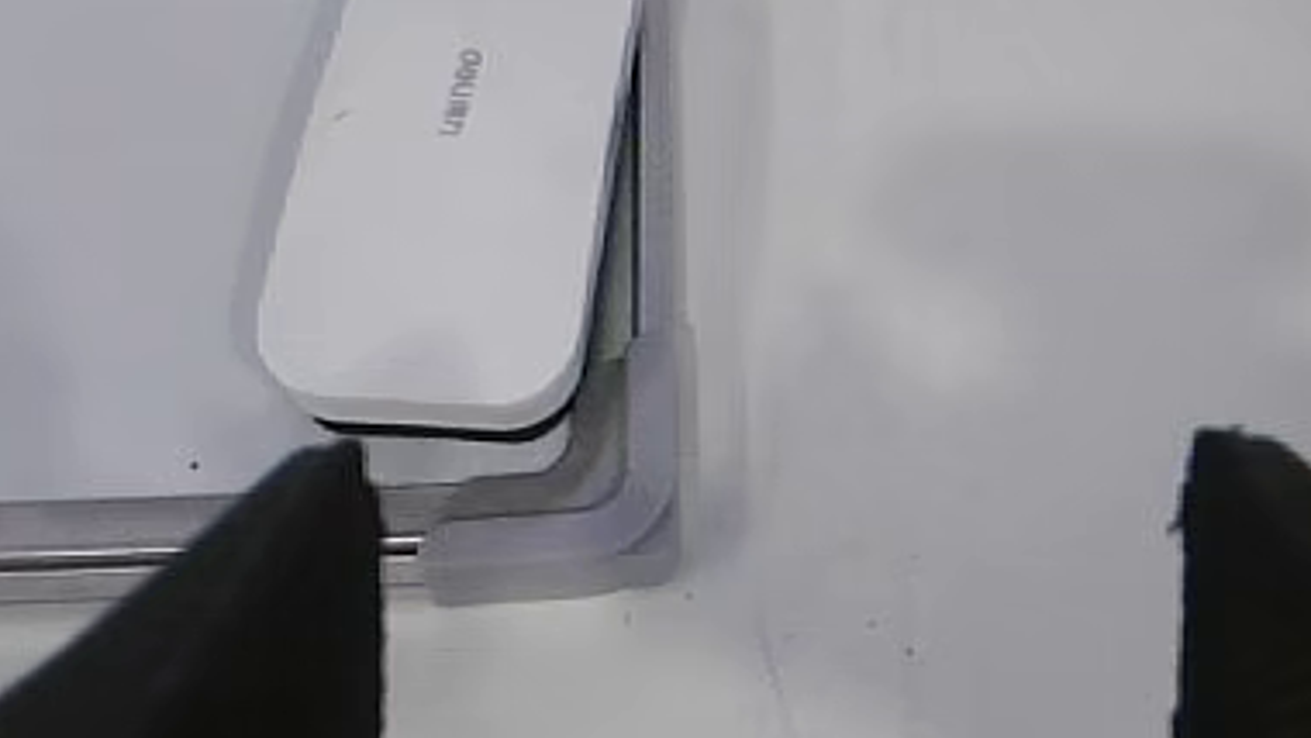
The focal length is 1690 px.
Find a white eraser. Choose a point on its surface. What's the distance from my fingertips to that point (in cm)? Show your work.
Where the fingertips would meet: pixel (774, 543), depth ≈ 12.1 cm
White eraser: pixel (432, 267), depth ≈ 32.5 cm
Ahead = object depth − fingertip depth = 32.5 − 12.1 = 20.4 cm
Right of the fingertips ≈ -6.8 cm
Down from the fingertips ≈ -1.0 cm
Total distance = √(ahead² + right² + down²) = √(20.4² + (-6.8)² + (-1.0)²) = 21.5 cm
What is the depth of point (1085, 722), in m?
0.316
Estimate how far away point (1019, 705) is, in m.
0.318
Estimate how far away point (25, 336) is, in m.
0.350
